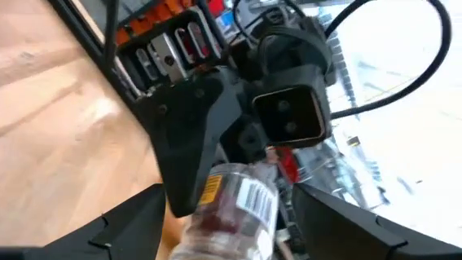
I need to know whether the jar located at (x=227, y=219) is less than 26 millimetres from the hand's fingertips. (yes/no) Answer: Yes
